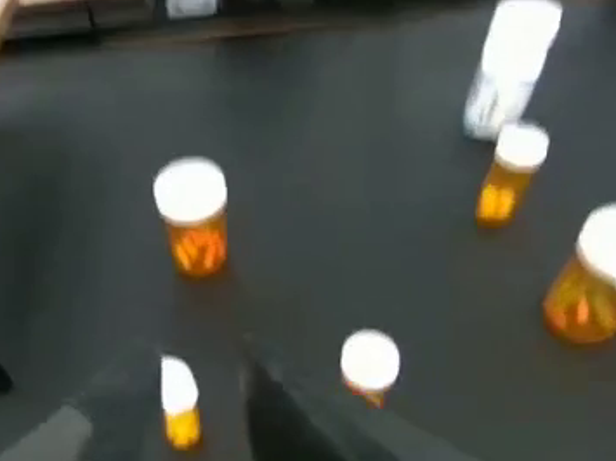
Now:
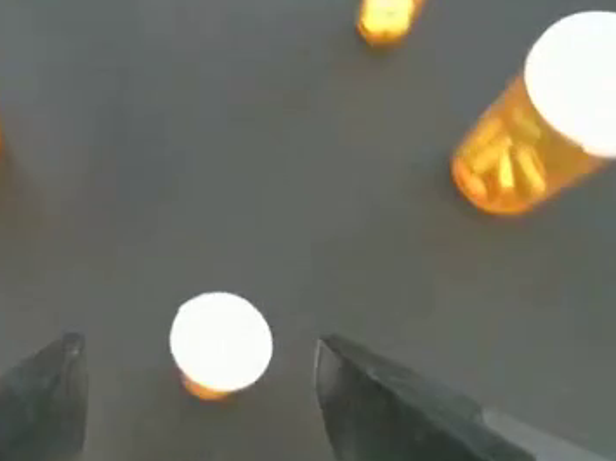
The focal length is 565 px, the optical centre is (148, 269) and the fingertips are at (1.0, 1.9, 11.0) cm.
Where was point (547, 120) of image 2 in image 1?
[595, 266]
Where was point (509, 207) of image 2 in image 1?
[589, 338]
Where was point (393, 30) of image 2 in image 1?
[498, 216]
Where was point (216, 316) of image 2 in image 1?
[368, 346]
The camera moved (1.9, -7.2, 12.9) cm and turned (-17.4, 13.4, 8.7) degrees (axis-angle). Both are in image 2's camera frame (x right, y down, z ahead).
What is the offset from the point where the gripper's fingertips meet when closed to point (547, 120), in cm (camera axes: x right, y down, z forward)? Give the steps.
In image 1: (595, 266)
Lens distortion: small
Without the rotation = (595, 266) rotated by (17.4, -13.4, -8.7) degrees = (413, 47)
Parallax in x = 413 - 547 = -134 px
Pixels from centre = 413 - 148 = 265 px
Depth = (focal length × move right - pixels from centre × move ahead) / parallax = (565 × 1.9 - 265 × 12.9) / (-134) = (1073.5 - 3418.5) / (-134) = -2345 / (-134) = 17.5 cm
Right of the camera ≈ 12.5 cm
Down from the camera ≈ -4.7 cm
Offset = (right, down, depth) - fingertips = (12.5, -4.7, 17.5) - (1.0, 1.9, 11.0) = (11.5, -6.6, 6.5) cm
Between the fingers? no
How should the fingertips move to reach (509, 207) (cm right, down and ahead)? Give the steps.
In image 1: (589, 338)
Lens distortion: small
Without the rotation = (589, 338) rotated by (17.4, -13.4, -8.7) degrees = (406, 116)
Parallax in x = 406 - 509 = -103 px
Pixels from centre = 406 - 148 = 258 px
Depth = (focal length × move right - pixels from centre × move ahead) / parallax = (565 × 1.9 - 258 × 12.9) / (-103) = (1073.5 - 3328.2) / (-103) = -2254.7 / (-103) = 21.9 cm
Right of the camera ≈ 14.2 cm
Down from the camera ≈ -2.5 cm
Offset = (right, down, depth) - fingertips = (14.2, -2.5, 21.9) - (1.0, 1.9, 11.0) = (13.2, -4.4, 10.9) cm
Between the fingers? no
